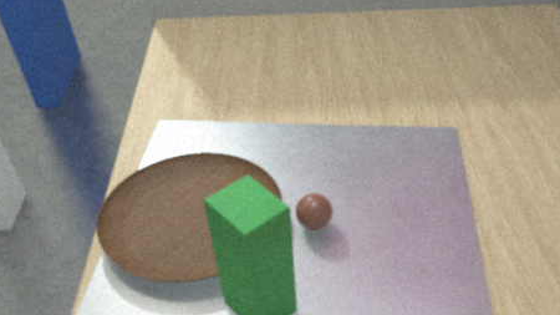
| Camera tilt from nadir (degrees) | 51 |
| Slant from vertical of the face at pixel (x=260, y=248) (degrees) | 0 |
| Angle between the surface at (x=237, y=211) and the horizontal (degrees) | 0 |
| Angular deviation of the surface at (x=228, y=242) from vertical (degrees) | 0 |
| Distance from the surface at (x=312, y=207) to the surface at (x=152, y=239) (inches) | 6.8 |
